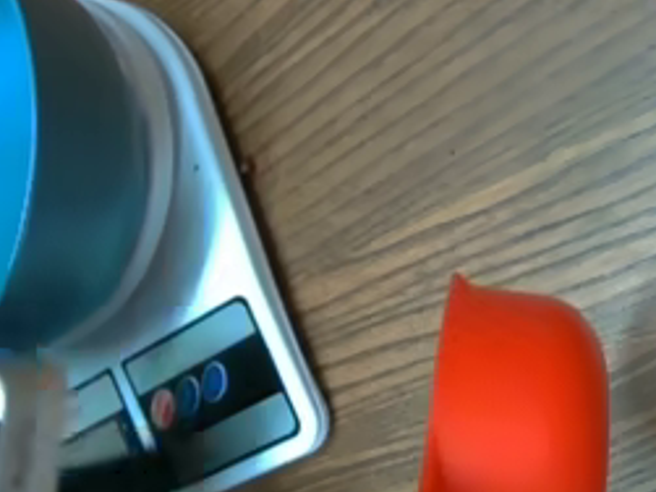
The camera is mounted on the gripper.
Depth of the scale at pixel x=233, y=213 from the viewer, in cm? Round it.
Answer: Close to 32 cm.
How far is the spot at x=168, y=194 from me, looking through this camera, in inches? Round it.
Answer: Depth: 13 in.
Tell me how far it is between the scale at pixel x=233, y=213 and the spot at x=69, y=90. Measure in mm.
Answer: Roughly 75 mm in a straight line.
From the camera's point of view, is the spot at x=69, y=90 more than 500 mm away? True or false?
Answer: false
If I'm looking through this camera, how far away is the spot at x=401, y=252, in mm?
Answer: Approximately 308 mm.
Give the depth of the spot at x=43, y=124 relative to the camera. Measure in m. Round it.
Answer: Roughly 0.26 m from the viewpoint.
